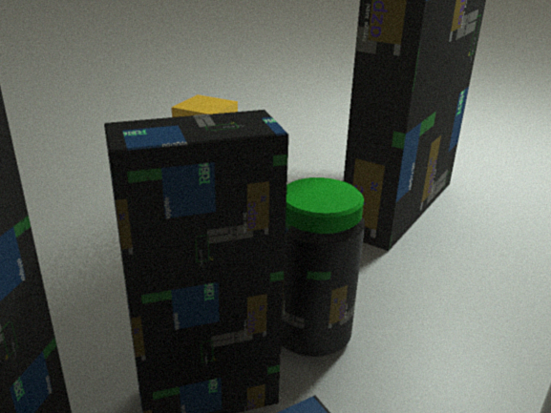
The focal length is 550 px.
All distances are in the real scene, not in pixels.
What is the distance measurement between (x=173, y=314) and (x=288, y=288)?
99 millimetres

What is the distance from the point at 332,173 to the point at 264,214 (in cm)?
40.9

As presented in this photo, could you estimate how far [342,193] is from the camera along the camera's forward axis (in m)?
0.37

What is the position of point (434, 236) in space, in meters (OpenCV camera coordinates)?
(0.160, 0.030, 0.561)

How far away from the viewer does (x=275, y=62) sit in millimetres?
1185

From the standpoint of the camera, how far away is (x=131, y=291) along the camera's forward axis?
0.943 feet

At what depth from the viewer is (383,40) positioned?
45.6 centimetres

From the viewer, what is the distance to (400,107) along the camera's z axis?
47.0 centimetres

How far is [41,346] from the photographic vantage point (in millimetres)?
238

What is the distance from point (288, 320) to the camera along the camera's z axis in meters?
0.39

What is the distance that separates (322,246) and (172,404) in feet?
0.44

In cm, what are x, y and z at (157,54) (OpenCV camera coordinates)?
(-26.2, -33.6, 122.4)

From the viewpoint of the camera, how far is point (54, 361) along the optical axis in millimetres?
250

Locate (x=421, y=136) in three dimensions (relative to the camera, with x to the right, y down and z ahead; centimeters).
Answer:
(13.6, -6.5, 51.7)

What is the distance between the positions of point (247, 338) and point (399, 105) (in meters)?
0.25

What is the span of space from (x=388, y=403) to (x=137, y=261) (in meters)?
0.20

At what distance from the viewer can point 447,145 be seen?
60.6 cm

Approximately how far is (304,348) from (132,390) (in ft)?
0.40
